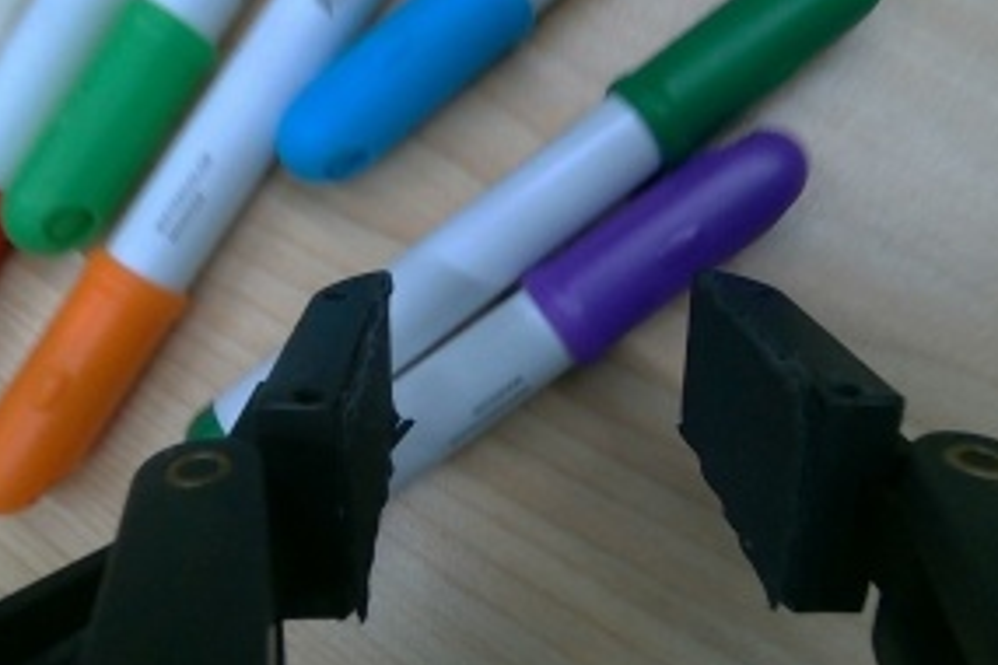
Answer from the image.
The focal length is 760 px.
Give your best guess for how wide the purple marker located at (709,208) is.
Answer: 1.6 cm.
How far does the purple marker located at (709,208) lie from the point of view of this shot?
A) 18.3 cm
B) 11.6 cm
Answer: B
how long the purple marker located at (709,208) in real life
A) 7.3 cm
B) 1.8 cm
C) 14.6 cm
D) 3.6 cm
Answer: A
